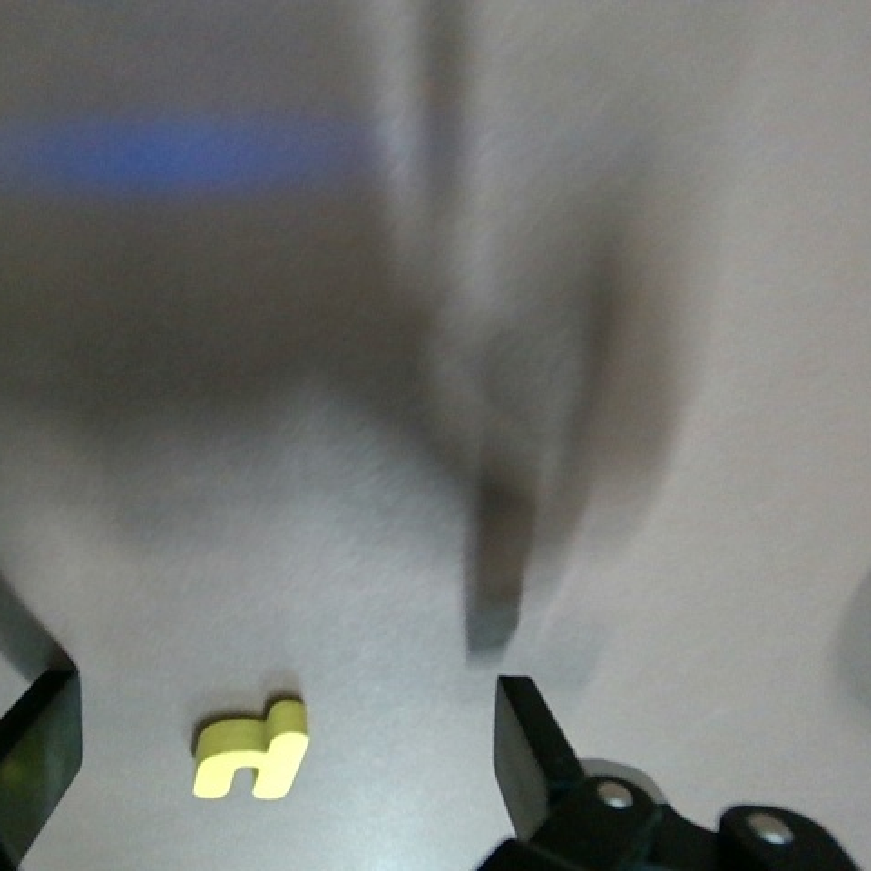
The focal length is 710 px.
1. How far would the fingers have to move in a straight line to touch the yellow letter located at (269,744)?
Around 0.011 m to the yellow letter located at (269,744).
